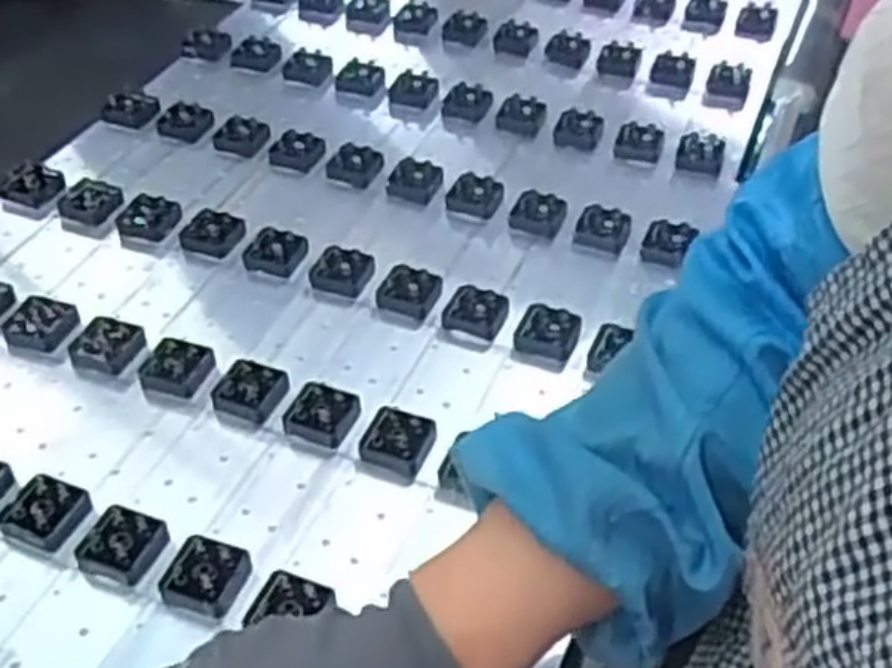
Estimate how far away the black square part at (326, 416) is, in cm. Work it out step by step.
Edges: (291, 399), (351, 430)
Actual span ≈ 3.9 cm
Span in the image = √((351 - 291)² + (430 - 399)²) = 68 px
Focal length ≈ 1040 px
Depth = focal length · actual span / span in the image = 1040 · 3.9 / 68 = 59.6 cm
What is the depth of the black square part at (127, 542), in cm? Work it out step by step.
Edges: (141, 512), (95, 578)
Actual span ≈ 4.2 cm
Span in the image = √((141 - 95)² + (578 - 512)²) = 80 px
Depth = focal length · actual span / span in the image = 1040 · 4.2 / 80 = 54.6 cm
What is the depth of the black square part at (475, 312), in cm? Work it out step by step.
Edges: (446, 303), (502, 327)
Actual span ≈ 4.0 cm
Span in the image = √((502 - 446)² + (327 - 303)²) = 61 px
Depth = focal length · actual span / span in the image = 1040 · 4.0 / 61 = 68.2 cm
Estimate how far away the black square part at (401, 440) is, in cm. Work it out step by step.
Edges: (361, 435), (427, 456)
Actual span ≈ 3.9 cm
Span in the image = √((427 - 361)² + (456 - 435)²) = 69 px
Depth = focal length · actual span / span in the image = 1040 · 3.9 / 69 = 58.8 cm
